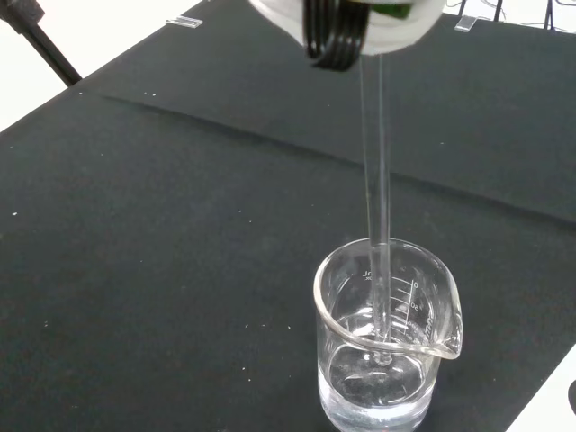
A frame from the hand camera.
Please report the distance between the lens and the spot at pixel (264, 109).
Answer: about 22.2 inches
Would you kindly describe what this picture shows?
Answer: A clear glass beaker with a spout stands on a dark surface, with a transparent rod reaching down into it from a white and black device at the top of the view.
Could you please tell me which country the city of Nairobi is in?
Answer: Kenya
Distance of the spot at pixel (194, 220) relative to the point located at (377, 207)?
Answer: about 5.9 inches
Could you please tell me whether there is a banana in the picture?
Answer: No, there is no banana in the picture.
